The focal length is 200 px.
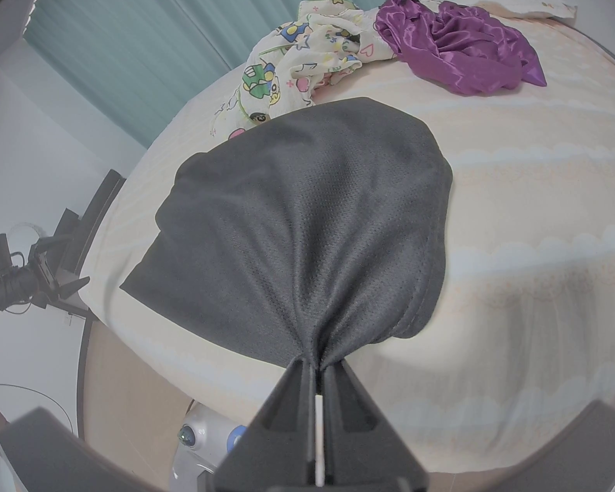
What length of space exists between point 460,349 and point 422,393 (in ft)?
0.090

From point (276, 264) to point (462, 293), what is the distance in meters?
0.103

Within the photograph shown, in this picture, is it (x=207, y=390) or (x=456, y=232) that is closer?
(x=456, y=232)

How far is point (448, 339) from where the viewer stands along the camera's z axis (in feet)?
0.257

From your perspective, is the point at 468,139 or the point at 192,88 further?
the point at 192,88

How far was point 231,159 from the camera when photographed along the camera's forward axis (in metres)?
0.185

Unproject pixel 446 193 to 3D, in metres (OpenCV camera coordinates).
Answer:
(0.083, -0.032, 0.104)

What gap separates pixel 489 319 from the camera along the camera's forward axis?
0.237 feet

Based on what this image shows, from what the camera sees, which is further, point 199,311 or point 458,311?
point 199,311

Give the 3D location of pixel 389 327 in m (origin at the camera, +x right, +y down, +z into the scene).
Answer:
(0.038, 0.038, 0.085)

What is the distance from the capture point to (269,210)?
130mm

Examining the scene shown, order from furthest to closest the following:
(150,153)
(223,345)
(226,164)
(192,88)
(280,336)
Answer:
(192,88)
(150,153)
(226,164)
(223,345)
(280,336)

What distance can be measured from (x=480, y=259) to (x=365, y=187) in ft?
0.247

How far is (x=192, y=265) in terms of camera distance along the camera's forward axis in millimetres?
164

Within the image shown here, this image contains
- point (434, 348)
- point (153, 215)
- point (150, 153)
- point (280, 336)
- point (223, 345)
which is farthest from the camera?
point (150, 153)

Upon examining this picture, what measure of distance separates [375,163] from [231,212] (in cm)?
11.0

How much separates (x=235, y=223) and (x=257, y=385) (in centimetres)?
11.3

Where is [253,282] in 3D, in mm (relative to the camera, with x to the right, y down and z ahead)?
(-34, 23, 123)

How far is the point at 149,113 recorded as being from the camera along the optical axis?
1518mm

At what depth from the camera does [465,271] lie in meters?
0.087

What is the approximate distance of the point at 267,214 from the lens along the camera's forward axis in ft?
0.425

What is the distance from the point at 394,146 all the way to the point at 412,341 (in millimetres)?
114

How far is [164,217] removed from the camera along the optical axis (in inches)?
8.88
